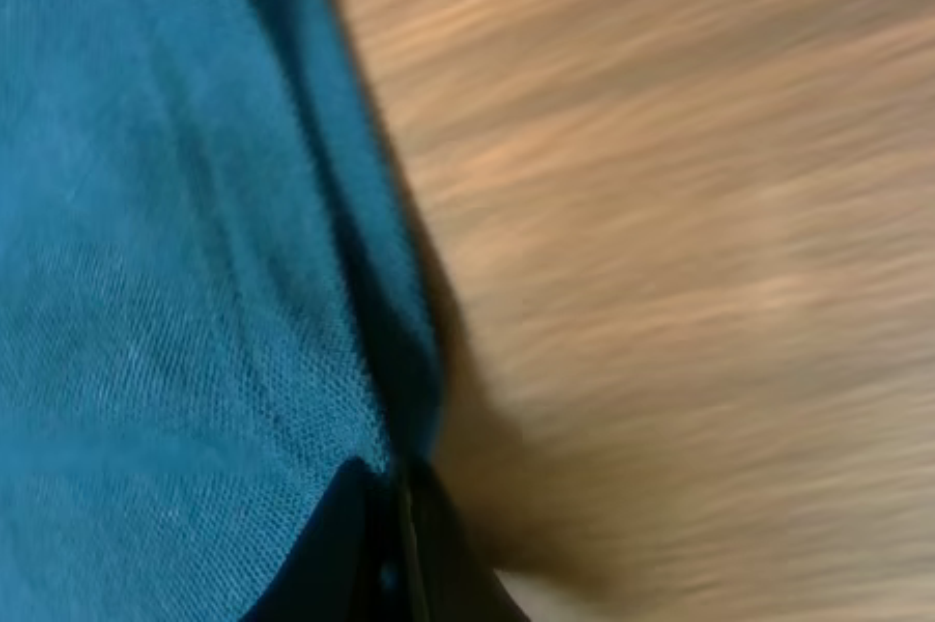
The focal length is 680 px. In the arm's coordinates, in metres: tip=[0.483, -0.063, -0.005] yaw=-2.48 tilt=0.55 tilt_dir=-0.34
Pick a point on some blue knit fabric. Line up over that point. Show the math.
Blue knit fabric: pixel (79, 324)
Spot straight below the gripper: (392, 483)
Offset right in the picture ≈ -0.058 m
Offset up in the picture ≈ 0.021 m
Picture right, in the arm's axes = (cos(yaw), sin(yaw)) = (cos(-2.48), sin(-2.48)) = (-0.789, -0.614)
Picture up, in the arm's axes = (-sin(yaw), cos(yaw)) = (0.614, -0.789)
Move = offset right · picture right + offset up · picture up = -0.058 · (-0.789, -0.614) + 0.021 · (0.614, -0.789) = (0.059, 0.019) m
Target = tip + move = (0.483, -0.063) + (0.059, 0.019) = (0.542, -0.044) m
Length of the move = √(0.059² + 0.019²) = 0.062 m
Already lined up (within 0.02 m)? 0.062 ≥ 0.02, so no
